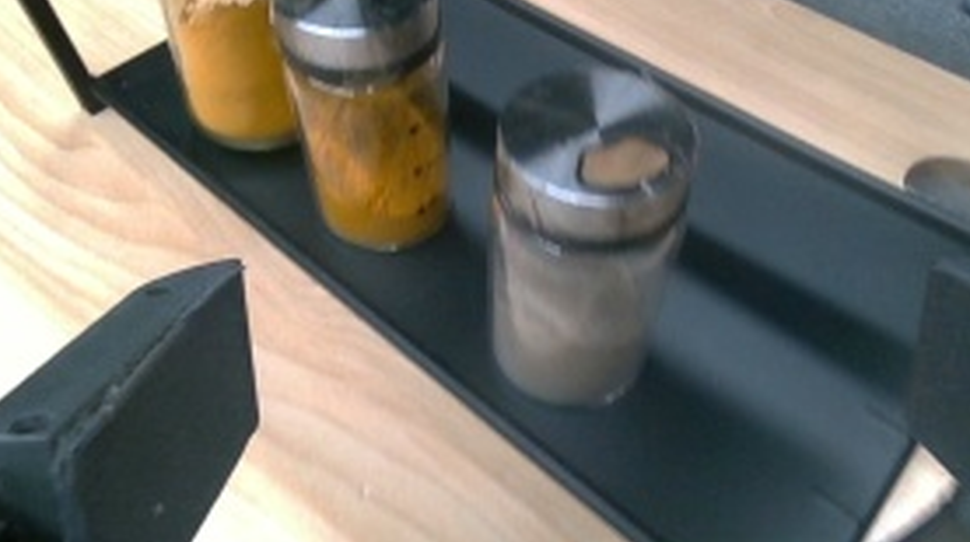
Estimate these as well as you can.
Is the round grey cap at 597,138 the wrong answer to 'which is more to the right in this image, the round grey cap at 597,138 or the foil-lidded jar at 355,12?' no
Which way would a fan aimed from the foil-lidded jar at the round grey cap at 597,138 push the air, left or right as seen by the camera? right
